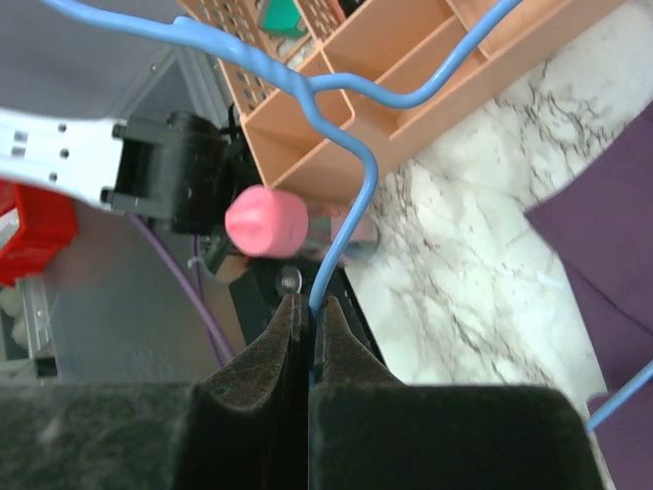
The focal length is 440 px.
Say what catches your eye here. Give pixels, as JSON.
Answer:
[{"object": "thin blue wire hanger", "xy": [344, 240]}]

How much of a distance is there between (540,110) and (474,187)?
6.5 centimetres

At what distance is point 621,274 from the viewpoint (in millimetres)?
255

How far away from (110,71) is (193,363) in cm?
39.2

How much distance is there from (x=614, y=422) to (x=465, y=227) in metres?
0.15

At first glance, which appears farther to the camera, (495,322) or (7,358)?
(7,358)

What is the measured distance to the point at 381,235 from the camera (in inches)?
14.07

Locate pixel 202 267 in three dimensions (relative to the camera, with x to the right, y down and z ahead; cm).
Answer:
(-13.3, 2.5, 47.9)

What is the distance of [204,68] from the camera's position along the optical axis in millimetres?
520

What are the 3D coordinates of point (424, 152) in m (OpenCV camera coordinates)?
(0.076, -0.072, 0.342)

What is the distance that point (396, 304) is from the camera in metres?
0.34

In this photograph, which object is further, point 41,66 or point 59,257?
point 59,257

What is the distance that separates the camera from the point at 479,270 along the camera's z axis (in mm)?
309

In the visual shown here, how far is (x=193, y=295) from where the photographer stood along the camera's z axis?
1.562ft

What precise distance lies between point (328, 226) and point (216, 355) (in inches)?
8.93

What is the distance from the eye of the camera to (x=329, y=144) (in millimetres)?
289

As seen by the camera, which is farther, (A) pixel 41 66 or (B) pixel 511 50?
(A) pixel 41 66

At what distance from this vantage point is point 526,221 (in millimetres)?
293
